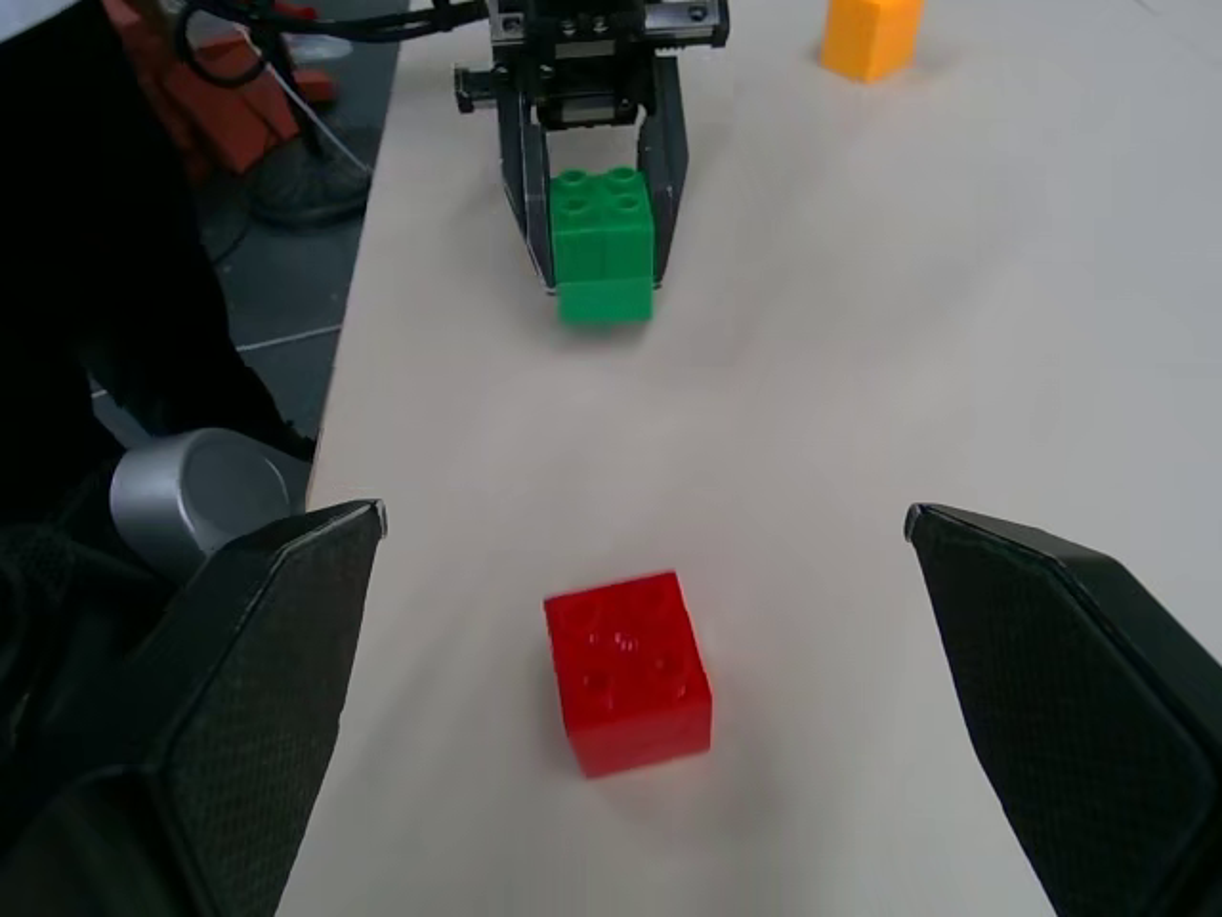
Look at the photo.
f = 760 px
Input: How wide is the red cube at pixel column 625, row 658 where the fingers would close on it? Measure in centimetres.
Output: About 2.8 cm.
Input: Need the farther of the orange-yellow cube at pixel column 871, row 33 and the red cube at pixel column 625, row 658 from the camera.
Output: The orange-yellow cube.
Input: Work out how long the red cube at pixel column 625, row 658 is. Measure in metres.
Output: About 0.039 m.
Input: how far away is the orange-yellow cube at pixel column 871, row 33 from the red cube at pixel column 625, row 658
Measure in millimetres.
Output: About 319 mm.
